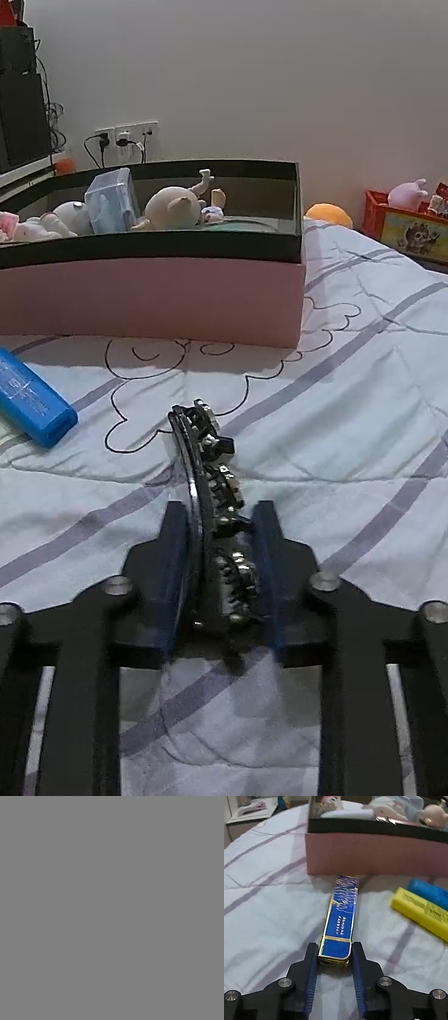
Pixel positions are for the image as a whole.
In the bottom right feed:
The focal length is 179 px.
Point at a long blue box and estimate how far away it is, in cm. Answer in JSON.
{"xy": [340, 922], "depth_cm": 12.8}
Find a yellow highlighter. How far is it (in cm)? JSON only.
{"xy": [438, 922], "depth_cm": 12.8}
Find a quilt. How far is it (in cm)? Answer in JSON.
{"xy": [256, 920], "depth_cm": 13.2}
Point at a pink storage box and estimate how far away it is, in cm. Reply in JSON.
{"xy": [395, 855], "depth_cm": 16.3}
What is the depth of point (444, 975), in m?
0.109
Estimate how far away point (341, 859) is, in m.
0.163
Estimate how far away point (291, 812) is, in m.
0.274
